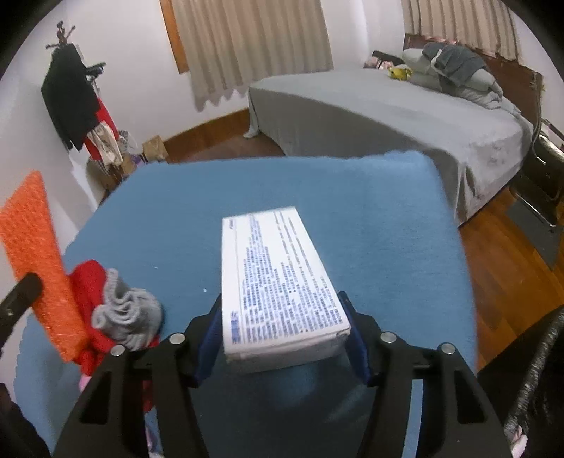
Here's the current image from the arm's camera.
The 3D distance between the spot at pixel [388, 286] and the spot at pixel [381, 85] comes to 1.264 meters.
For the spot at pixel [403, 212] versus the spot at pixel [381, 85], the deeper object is the spot at pixel [381, 85].
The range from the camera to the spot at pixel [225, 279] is 0.107 meters.
